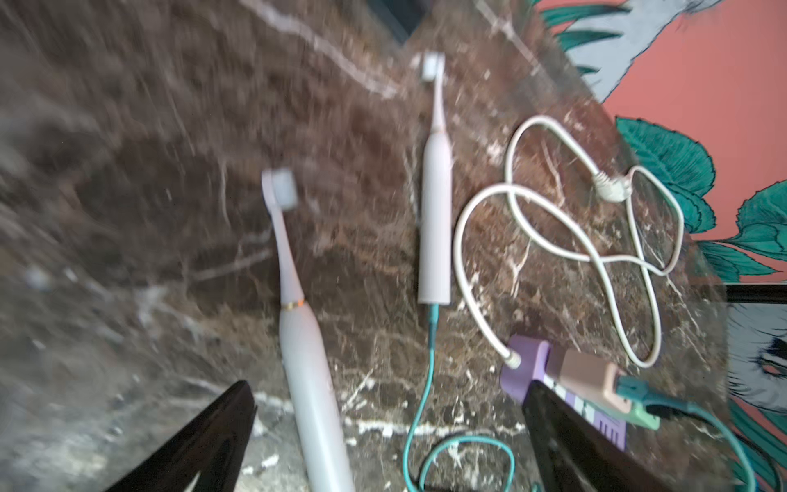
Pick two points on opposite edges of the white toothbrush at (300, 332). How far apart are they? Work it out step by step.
True size ≈ 2.3 cm
Edges: (280, 336), (319, 329)
Apparent size = √((319 − 280)² + (336 − 329)²) = 40 px
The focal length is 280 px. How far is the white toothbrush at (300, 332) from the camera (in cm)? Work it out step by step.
Depth = focal length × true size / apparent size = 280 × 2.3 / 40 = 16.1 cm
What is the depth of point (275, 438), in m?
0.162
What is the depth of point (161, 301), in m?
0.145
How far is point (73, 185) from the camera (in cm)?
13.5
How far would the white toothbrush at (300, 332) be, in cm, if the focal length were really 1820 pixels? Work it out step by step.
Depth = focal length × true size / apparent size = 1820 × 2.3 / 40 = 104.7 cm
